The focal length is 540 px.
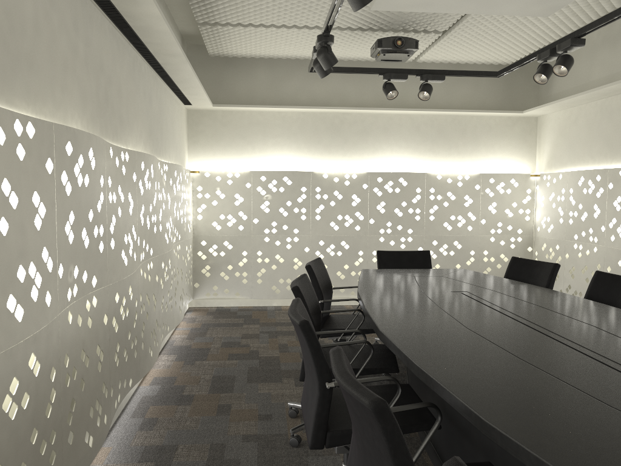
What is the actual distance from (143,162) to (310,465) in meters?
1.88

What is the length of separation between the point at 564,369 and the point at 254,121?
14.4 feet

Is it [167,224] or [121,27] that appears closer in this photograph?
[121,27]

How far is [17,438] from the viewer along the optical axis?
1.53m

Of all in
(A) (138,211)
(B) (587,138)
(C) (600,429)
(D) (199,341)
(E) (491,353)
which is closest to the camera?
(C) (600,429)

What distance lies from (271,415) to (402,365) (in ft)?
3.96

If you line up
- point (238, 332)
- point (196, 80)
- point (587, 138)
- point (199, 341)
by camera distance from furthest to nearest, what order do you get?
point (587, 138)
point (238, 332)
point (199, 341)
point (196, 80)

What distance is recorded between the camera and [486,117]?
5724 mm

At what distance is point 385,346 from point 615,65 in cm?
340

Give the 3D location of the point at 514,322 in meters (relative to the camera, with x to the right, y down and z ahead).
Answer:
(0.84, 0.37, 2.22)

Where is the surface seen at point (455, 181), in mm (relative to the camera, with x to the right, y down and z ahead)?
(1510, -535, 5616)

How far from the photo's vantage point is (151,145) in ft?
12.1

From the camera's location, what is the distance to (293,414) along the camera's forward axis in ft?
9.26

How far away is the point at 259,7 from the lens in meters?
3.83

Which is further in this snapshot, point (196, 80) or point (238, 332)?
point (238, 332)

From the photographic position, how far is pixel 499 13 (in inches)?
114

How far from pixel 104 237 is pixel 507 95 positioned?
4.74m

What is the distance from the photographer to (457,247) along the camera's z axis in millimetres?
5639

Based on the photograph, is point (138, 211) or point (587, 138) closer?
point (138, 211)

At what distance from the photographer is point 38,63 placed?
1824mm

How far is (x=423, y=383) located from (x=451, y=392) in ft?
3.85

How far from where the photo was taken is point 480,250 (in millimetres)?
5677

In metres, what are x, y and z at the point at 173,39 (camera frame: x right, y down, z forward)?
(-0.75, -1.06, 2.95)
